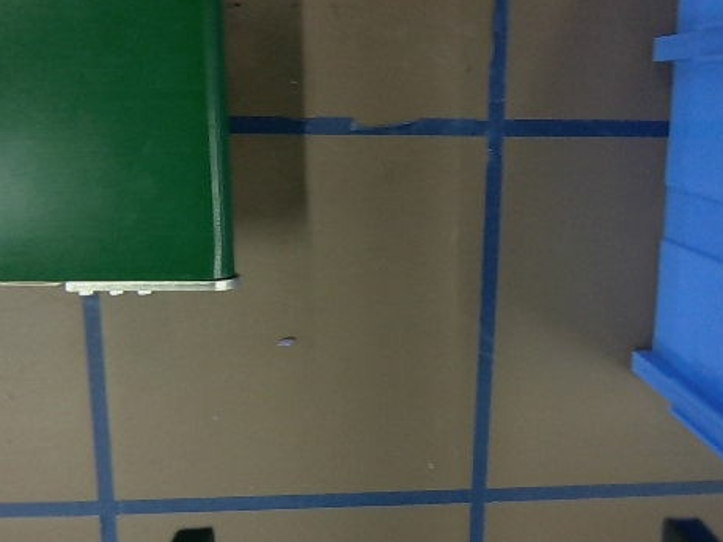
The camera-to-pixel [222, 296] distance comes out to 44.1 cm.
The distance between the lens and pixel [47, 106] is 33.9 cm.
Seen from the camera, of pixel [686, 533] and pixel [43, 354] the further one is pixel [43, 354].
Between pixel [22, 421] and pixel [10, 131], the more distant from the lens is pixel [22, 421].
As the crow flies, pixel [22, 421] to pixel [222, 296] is 14.6 cm.
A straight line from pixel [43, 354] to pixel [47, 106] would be 17.0 cm long.
